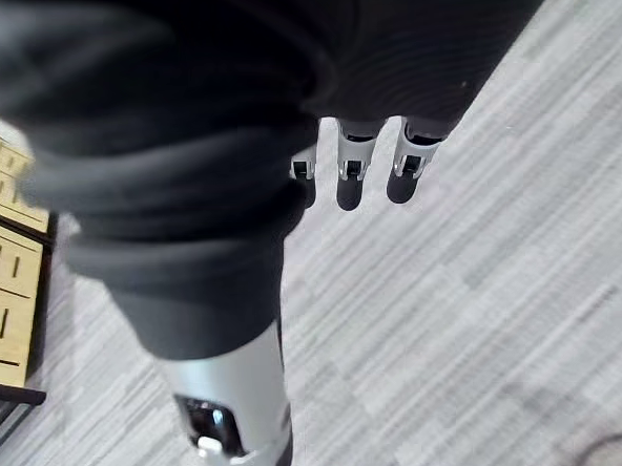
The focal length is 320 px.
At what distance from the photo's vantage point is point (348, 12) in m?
0.060

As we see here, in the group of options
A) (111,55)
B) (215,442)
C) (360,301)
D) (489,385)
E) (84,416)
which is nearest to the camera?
(111,55)

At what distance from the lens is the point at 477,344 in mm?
559

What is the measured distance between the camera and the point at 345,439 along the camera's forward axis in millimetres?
587

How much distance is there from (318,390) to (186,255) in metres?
0.684

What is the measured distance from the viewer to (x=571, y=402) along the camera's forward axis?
465 mm

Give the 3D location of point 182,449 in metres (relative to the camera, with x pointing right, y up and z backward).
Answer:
(-0.318, -0.537, -0.752)

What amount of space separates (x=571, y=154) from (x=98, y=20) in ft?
2.658

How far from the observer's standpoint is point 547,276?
55.9 cm

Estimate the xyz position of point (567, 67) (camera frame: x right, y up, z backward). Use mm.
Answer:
(569, 367, -733)

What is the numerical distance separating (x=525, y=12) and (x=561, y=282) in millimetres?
618

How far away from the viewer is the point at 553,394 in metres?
0.479

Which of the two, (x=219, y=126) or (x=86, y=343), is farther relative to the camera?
(x=86, y=343)

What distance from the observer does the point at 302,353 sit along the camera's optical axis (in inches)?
28.47

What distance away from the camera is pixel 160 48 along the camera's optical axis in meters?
0.046

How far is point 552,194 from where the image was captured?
2.037 ft

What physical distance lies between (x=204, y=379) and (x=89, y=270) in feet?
0.119

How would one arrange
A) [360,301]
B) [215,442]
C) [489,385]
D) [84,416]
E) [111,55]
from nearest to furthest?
1. [111,55]
2. [215,442]
3. [489,385]
4. [360,301]
5. [84,416]

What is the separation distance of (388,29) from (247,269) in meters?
0.057

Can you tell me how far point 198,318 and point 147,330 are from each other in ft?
0.041

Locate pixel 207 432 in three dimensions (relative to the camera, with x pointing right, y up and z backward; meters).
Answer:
(-0.028, -0.054, -0.082)

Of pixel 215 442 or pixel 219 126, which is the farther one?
pixel 215 442

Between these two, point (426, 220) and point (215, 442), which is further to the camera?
point (426, 220)
